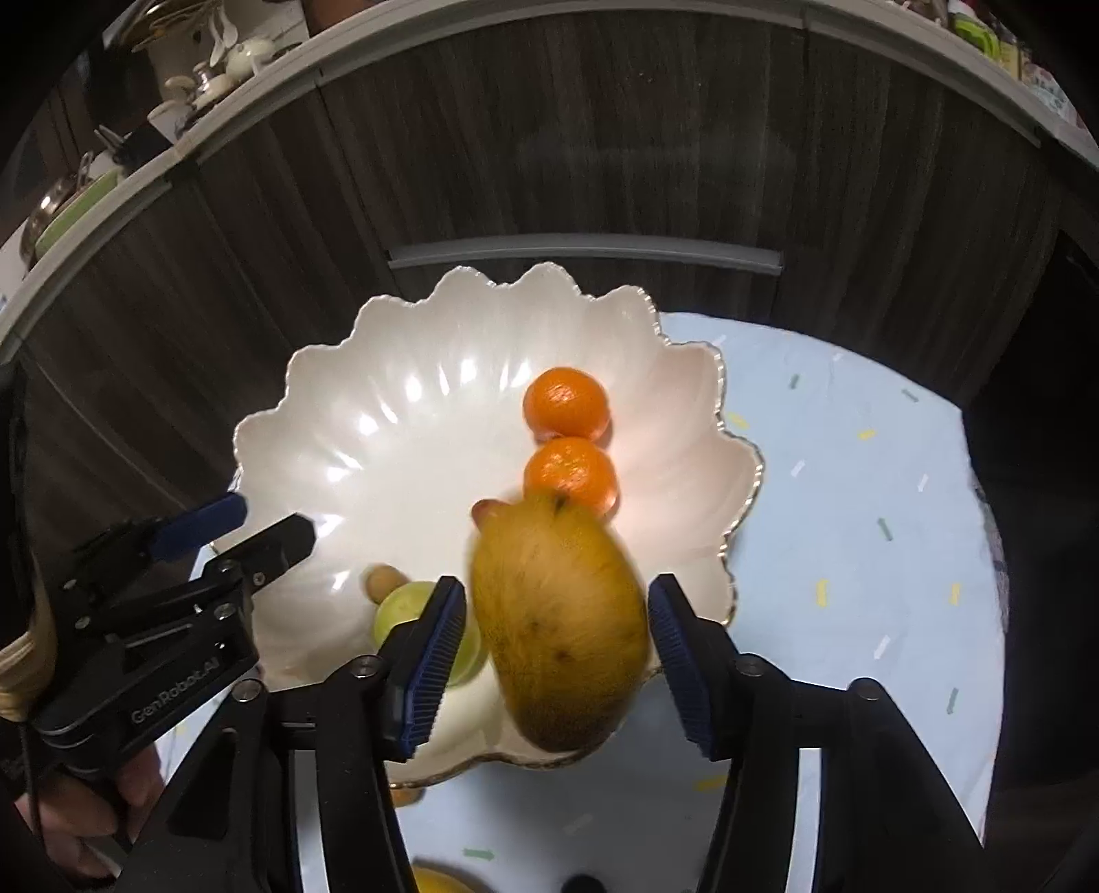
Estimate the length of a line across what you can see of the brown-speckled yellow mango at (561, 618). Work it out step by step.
Physical size ≈ 4.3 cm
Edge pixels: (481, 644), (644, 592)
Size in the image = √((644 - 481)² + (644 - 592)²) = 171 px
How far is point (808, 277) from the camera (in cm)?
44.2
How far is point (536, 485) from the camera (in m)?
0.200
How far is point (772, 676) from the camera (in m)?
0.067
